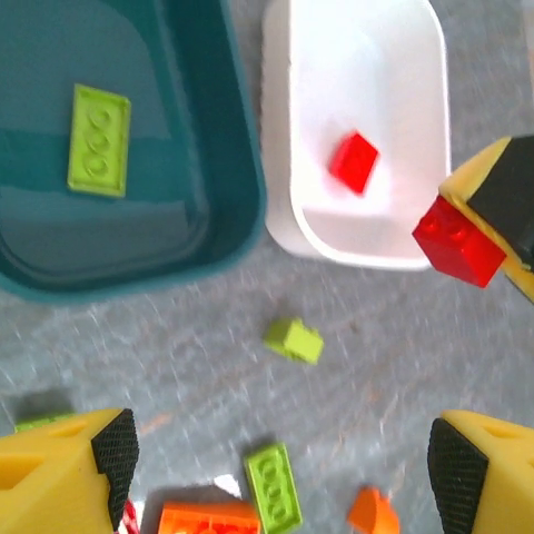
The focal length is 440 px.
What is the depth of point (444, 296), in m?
0.454
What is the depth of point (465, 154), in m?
0.495
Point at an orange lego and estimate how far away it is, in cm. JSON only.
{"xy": [373, 516], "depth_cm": 35.0}
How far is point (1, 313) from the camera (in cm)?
24.9
